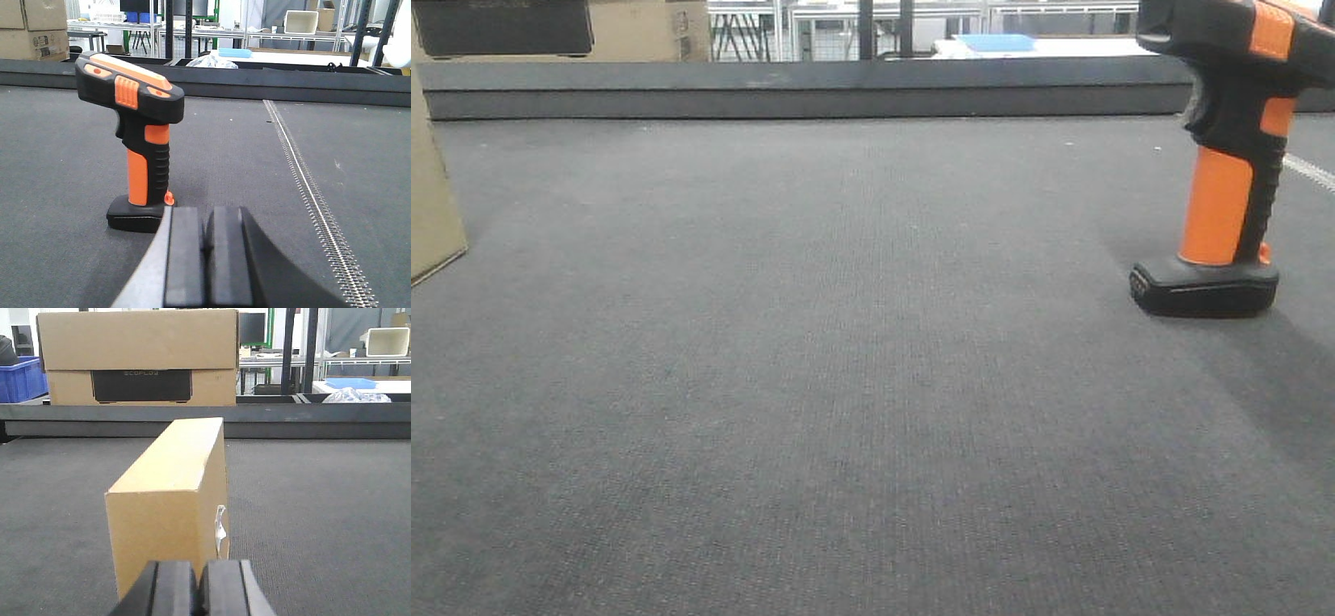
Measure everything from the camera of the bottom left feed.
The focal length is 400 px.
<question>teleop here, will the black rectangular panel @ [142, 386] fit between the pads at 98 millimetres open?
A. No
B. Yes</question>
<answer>B</answer>
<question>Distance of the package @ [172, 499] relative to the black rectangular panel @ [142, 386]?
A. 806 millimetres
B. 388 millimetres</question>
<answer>A</answer>
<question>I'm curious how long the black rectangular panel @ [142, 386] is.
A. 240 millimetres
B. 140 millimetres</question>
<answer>A</answer>
